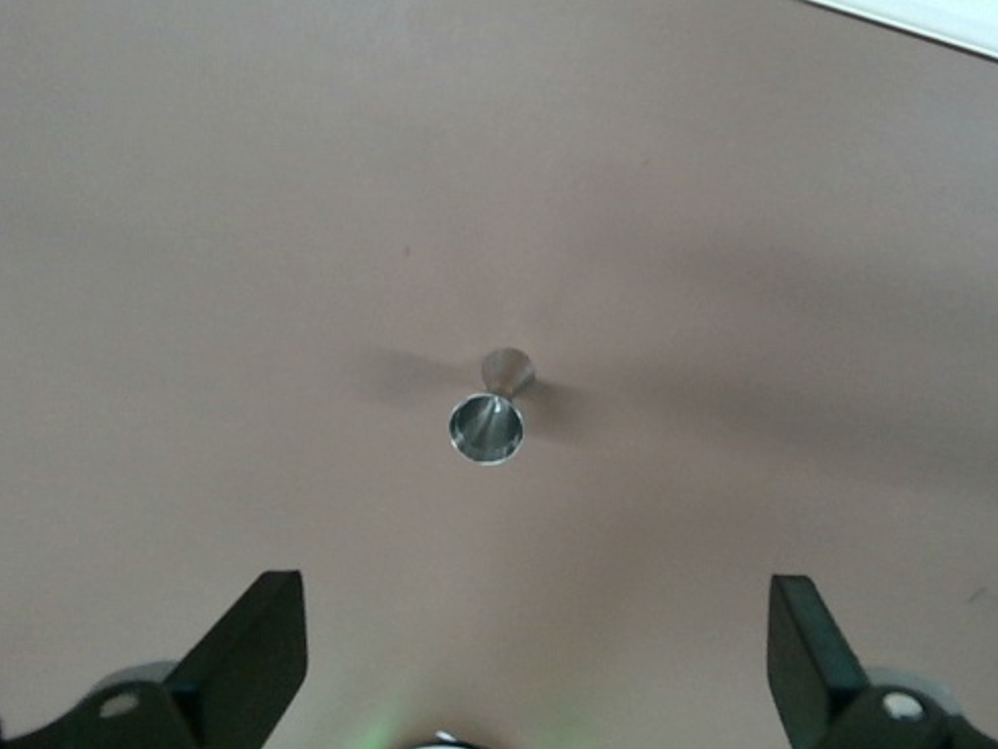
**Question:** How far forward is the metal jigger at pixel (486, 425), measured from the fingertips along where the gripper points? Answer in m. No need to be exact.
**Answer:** 0.34 m

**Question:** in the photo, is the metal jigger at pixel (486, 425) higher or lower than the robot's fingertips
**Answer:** higher

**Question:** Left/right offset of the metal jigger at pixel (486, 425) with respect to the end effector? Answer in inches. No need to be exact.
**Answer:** left 2 in

